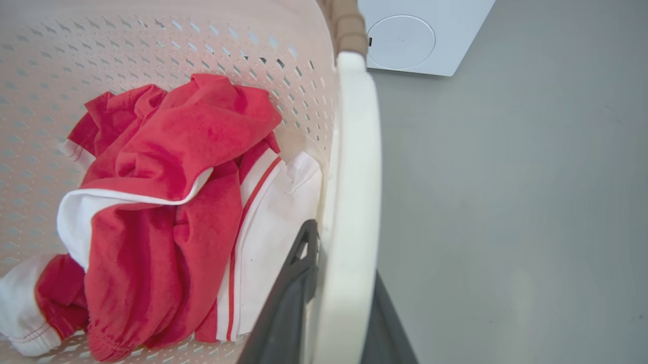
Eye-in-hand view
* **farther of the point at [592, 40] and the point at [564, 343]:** the point at [592, 40]
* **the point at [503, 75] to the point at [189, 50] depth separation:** 5 centimetres
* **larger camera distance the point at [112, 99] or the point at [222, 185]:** the point at [112, 99]
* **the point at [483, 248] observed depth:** 19 centimetres
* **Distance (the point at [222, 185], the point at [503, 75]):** 24 centimetres
